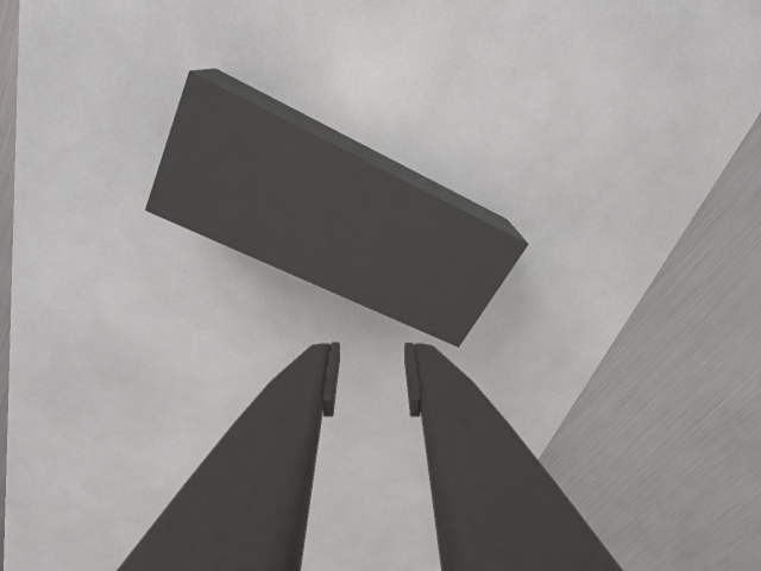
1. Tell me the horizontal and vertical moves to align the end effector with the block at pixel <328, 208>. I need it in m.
0.01 m left, then 0.02 m up
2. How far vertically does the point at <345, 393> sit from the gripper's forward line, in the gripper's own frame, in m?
0.08 m down
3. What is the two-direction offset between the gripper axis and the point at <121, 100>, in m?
0.09 m left, then 0.05 m up
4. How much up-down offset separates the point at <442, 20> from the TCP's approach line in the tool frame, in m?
0.07 m up
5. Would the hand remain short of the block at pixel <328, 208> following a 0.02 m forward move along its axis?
yep
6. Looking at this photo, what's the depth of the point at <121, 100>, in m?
0.17 m
